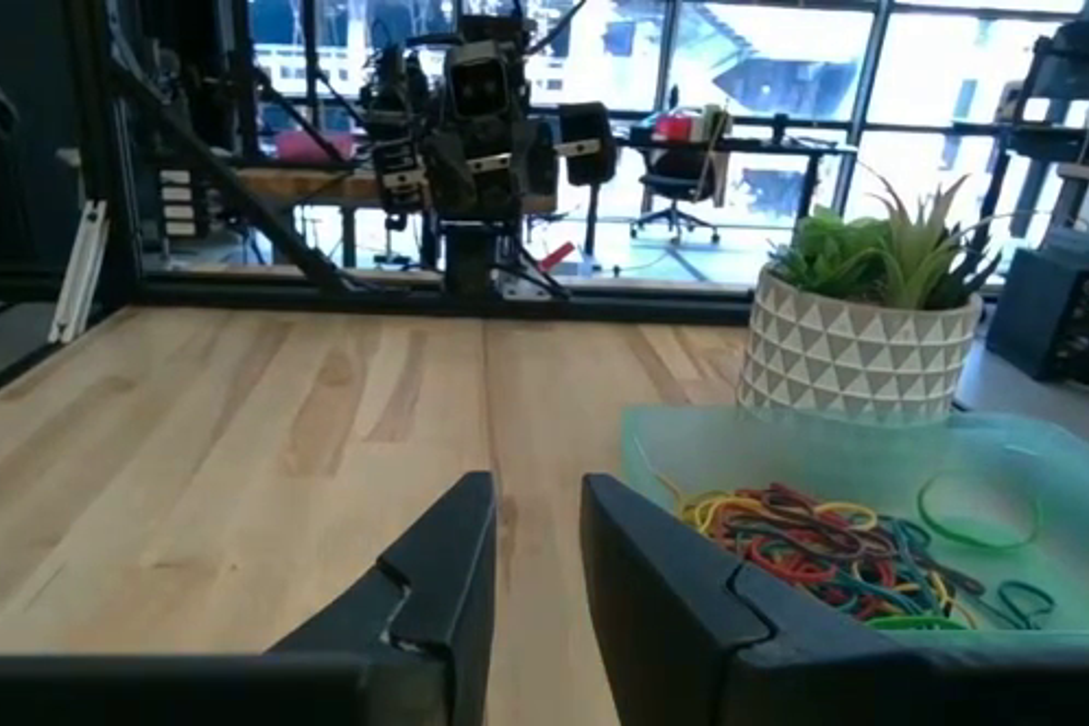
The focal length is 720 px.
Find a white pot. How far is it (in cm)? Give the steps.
Location: (847, 359)
Opposite edges: (851, 418), (865, 305)
Apparent span = √((865 - 851)² + (418 - 305)²) = 114 px
True span ≈ 6.8 cm
Depth = focal length × true span / apparent span = 720 × 6.8 / 114 = 42.9 cm
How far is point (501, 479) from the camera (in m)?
0.451
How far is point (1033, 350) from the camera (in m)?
2.955
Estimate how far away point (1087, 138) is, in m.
3.230
